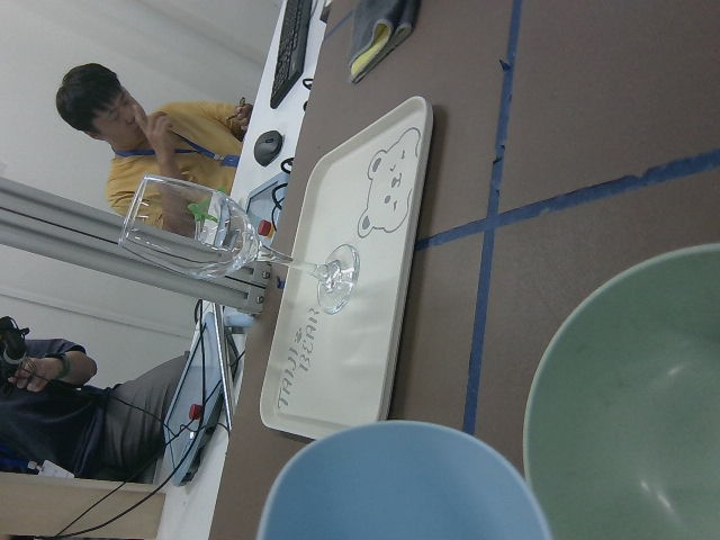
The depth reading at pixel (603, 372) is 220 mm.
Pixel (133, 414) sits 1373 mm from the camera.
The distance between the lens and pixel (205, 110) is 1851 mm.
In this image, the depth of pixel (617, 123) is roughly 293 mm.
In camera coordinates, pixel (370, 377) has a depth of 419 mm.
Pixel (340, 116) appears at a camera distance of 641 mm.
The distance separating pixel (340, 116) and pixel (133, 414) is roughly 1087 mm.
